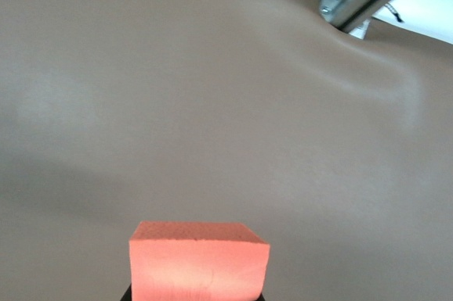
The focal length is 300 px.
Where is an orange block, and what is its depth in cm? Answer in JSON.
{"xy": [199, 273], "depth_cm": 12.6}
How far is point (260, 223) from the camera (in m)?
0.479
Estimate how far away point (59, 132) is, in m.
0.444
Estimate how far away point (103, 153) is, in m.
0.451
